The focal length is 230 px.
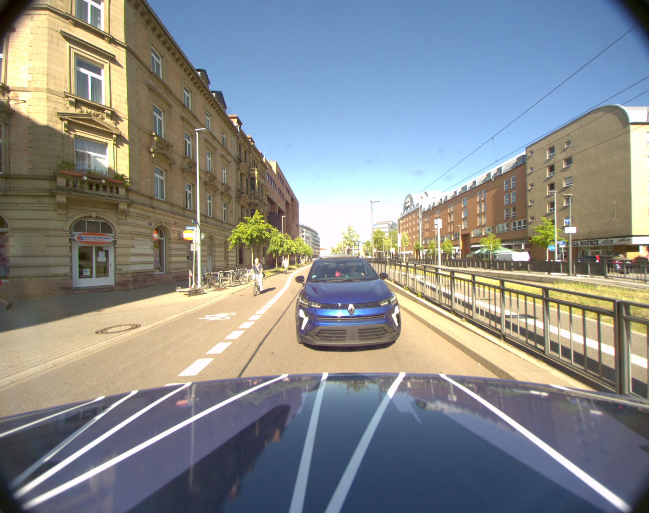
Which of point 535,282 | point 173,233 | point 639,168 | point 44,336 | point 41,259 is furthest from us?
point 639,168

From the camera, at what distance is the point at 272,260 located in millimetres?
45227

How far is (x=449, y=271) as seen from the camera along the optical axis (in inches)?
850

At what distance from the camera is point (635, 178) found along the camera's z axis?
25.2 m

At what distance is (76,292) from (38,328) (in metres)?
5.84

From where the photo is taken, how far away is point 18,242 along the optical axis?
9.77m

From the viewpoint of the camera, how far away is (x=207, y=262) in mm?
20338

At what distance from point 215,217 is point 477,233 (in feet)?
186

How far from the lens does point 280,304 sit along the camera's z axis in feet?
27.7

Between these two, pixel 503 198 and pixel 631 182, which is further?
pixel 503 198

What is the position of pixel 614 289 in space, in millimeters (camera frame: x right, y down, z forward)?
(11531, 1225, 9112)

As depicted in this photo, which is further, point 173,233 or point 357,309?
point 173,233

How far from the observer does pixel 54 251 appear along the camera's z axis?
32.9ft

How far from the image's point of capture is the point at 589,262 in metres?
12.1

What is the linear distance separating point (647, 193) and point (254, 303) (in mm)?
42439

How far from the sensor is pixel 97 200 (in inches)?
407

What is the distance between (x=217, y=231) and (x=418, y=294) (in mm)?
19584

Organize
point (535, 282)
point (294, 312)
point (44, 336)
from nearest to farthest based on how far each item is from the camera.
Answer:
point (294, 312) → point (44, 336) → point (535, 282)

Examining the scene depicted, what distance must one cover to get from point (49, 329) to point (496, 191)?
60052mm

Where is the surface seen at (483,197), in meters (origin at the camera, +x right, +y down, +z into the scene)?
(34.69, -13.50, 50.06)

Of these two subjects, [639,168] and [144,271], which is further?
[639,168]

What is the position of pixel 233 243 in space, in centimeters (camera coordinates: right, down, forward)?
(-829, -139, 2047)

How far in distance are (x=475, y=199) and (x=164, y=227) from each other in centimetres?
6033
